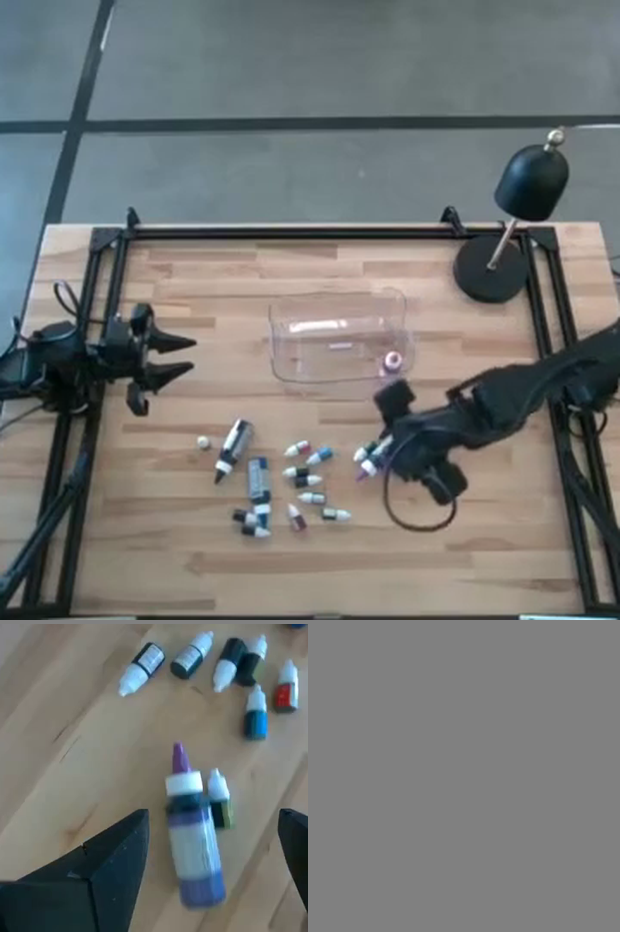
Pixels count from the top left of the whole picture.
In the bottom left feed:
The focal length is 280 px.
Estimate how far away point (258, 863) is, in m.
0.24
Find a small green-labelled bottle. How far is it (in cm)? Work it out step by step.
Pixel: (219, 800)
Endpoints: (212, 769), (226, 829)
Apparent size = sqrt((226 - 212)^2 + (829 - 769)^2) = 62 px
Physical size: about 5.0 cm
Distance = focal length * physical size / apparent size = 280 * 5.0 / 62 = 22.6 cm
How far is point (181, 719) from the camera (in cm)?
23.6
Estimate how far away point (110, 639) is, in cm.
22.8
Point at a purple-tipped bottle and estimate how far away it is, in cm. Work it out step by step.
Pixel: (191, 834)
Endpoints: (176, 744), (205, 907)
Apparent size = sqrt((205 - 176)^2 + (907 - 744)^2) = 166 px
Physical size: about 12.3 cm
Distance = focal length * physical size / apparent size = 280 * 12.3 / 166 = 20.7 cm
